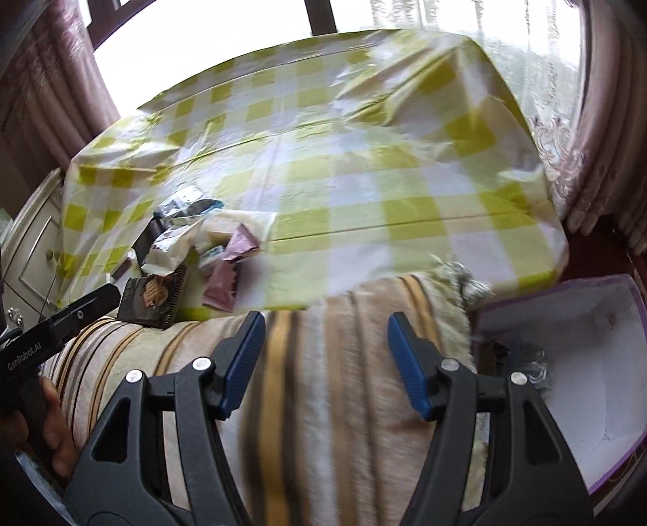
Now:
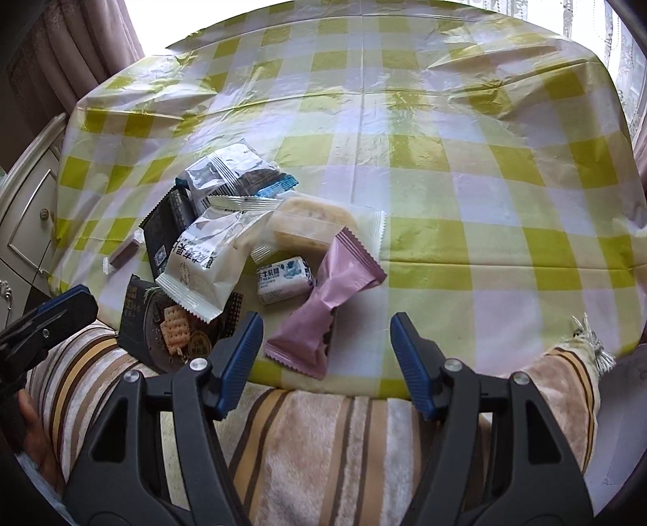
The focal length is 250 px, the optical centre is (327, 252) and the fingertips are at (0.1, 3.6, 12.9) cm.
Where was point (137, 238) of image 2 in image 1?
[130, 256]
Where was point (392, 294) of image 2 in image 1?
[274, 259]
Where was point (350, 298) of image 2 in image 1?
[243, 261]
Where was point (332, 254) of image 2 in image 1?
[233, 238]
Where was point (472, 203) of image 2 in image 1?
[341, 194]
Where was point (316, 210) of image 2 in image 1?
[230, 217]
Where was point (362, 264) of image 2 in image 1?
[248, 240]
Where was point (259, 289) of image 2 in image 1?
[198, 265]
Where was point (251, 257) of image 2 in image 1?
[194, 247]
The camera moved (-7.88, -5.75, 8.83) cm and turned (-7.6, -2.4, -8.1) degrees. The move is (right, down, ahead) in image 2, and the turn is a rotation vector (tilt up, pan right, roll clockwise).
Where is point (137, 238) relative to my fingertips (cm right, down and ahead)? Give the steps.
Match in image 1: (130, 256)
Lens distortion: too large to triangulate
Depth by eye ≈ 20.2 cm
Right of the camera ≈ -19.5 cm
Down from the camera ≈ -1.4 cm
From the fingertips = (right, down, depth) − fingertips = (-19.5, -1.4, 20.2) − (0.1, 3.6, 12.9) = (-19.6, -5.0, 7.3) cm
Between the fingers? no
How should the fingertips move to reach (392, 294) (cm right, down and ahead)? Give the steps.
Match in image 1: (274, 259)
Lens distortion: small
Without the rotation = (274, 259) rotated by (7.6, 2.4, 8.1) degrees = (286, 219)
Shift in x = 286 − 392 = -106 px
Pixels from centre = 286 − 327 = -41 px
Depth = (focal length × move right − pixels from centre × move ahead) ÷ shift = (250 × (-7.88) − (-41) × 8.83) ÷ (-106) = (-1970 − (-362.03)) ÷ (-106) = -1607.97 ÷ (-106) = 15.2 cm
Right of the camera ≈ 4.1 cm
Down from the camera ≈ 2.7 cm
From the fingertips = (right, down, depth) − fingertips = (4.1, 2.7, 15.2) − (0.1, 3.6, 12.9) = (4.0, -0.9, 2.3) cm
Between the fingers? no
